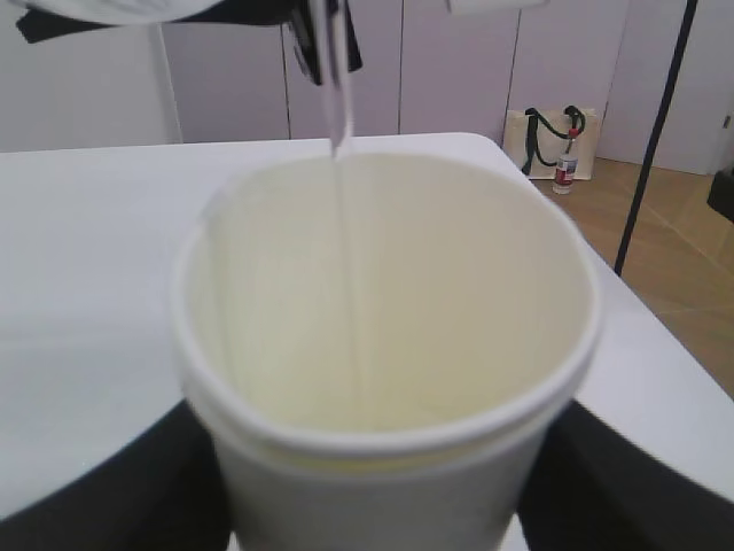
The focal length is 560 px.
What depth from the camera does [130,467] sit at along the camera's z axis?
0.080 m

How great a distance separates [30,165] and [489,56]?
1871 millimetres

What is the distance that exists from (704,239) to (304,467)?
2042mm

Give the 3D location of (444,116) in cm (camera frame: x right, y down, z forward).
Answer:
(29.2, -52.9, 213.2)

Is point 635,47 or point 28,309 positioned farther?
point 635,47

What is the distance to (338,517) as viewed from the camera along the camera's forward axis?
0.234 ft

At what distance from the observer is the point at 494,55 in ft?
6.697

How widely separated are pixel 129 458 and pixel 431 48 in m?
2.064

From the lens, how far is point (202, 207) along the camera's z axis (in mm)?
376

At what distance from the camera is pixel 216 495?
0.321 feet

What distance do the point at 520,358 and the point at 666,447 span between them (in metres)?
0.141

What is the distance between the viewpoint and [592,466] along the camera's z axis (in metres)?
0.079

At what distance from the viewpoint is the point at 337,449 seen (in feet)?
0.209

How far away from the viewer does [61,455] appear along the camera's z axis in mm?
207

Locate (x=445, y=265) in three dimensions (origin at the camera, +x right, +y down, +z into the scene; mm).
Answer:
(17, 2, 120)

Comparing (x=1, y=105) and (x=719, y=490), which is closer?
(x=719, y=490)

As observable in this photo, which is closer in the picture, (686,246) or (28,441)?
(28,441)
